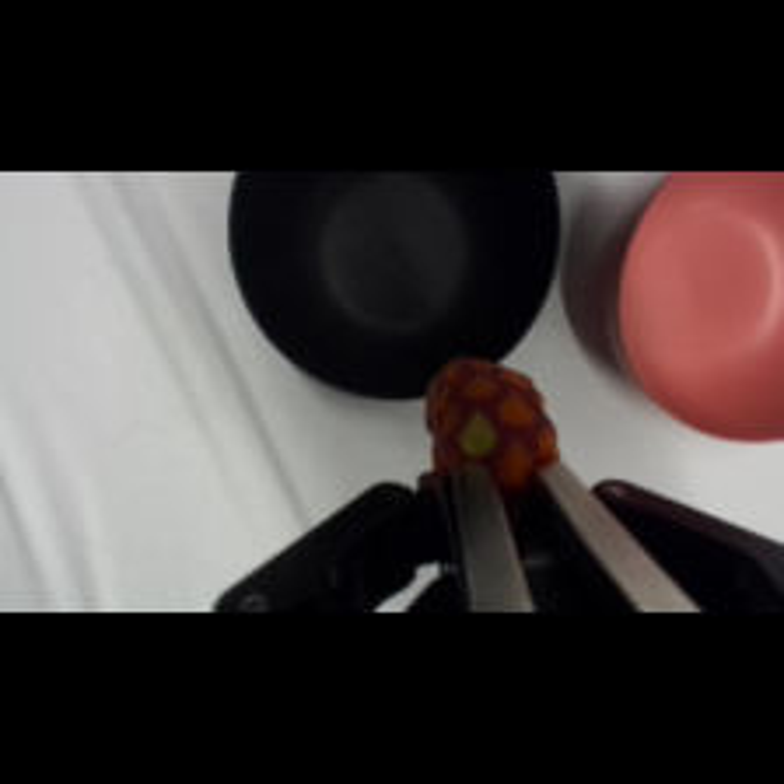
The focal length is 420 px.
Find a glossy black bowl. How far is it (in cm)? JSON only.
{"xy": [393, 278], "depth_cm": 28.4}
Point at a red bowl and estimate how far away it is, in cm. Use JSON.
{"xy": [708, 299], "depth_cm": 28.7}
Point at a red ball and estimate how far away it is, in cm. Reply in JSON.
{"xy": [491, 425], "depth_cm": 11.6}
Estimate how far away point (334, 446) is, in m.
0.31
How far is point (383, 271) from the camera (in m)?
0.28
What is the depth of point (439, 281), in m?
0.28
